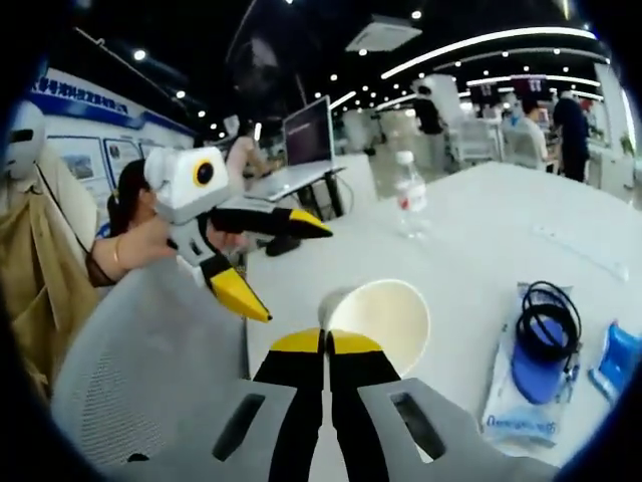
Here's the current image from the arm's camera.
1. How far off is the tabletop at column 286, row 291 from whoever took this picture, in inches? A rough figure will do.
Roughly 15 in.
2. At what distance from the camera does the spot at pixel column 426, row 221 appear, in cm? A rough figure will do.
The camera is 47 cm from the spot at pixel column 426, row 221.
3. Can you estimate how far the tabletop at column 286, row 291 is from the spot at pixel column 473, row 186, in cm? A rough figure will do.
I'd say 66 cm.
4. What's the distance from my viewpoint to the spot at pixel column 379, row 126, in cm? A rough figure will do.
Depth: 447 cm.
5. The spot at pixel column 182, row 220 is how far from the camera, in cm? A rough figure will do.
Looks like 17 cm.
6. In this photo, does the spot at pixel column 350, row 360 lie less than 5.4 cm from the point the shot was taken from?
no
